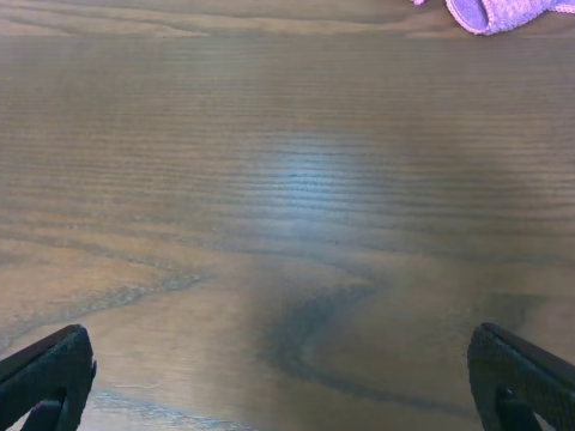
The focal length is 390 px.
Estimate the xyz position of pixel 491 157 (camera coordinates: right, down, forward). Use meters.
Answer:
(0.113, -0.032, 0.218)

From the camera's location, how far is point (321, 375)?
169 mm

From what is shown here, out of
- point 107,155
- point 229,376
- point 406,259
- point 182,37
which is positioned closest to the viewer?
point 229,376

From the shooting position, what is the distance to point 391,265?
19.1 cm

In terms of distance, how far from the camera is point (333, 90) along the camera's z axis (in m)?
0.245

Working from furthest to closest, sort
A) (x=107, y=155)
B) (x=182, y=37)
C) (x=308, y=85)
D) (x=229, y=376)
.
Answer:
1. (x=182, y=37)
2. (x=308, y=85)
3. (x=107, y=155)
4. (x=229, y=376)

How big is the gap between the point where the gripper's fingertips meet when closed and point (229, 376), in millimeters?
86

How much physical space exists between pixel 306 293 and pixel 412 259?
55 mm

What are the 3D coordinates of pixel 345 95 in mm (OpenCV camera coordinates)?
(36, -75, 243)

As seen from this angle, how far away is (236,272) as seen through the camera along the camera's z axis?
191 mm

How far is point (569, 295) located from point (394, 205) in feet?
0.289

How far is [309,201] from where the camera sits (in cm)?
20.8

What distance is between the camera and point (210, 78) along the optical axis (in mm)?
253

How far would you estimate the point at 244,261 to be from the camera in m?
0.194

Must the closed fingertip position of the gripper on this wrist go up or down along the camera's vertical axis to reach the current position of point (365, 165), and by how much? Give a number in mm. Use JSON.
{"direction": "up", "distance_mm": 62}

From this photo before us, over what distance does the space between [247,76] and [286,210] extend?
10.4 cm

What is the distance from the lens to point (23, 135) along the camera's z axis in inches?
9.31

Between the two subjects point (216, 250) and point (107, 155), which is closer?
point (216, 250)

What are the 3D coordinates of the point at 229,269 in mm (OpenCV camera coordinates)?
(-29, 27, 192)

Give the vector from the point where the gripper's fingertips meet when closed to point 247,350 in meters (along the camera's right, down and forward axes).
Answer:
(-0.015, 0.026, 0.080)

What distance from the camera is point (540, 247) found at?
193 millimetres

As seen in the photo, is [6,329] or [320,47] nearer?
[6,329]

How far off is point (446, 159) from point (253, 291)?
12.8 cm

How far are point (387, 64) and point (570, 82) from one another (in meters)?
0.111

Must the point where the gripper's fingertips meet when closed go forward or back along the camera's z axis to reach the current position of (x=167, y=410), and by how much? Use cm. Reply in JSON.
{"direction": "forward", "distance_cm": 6.9}

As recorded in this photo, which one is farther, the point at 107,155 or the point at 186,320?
the point at 107,155

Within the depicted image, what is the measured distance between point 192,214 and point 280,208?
0.156ft
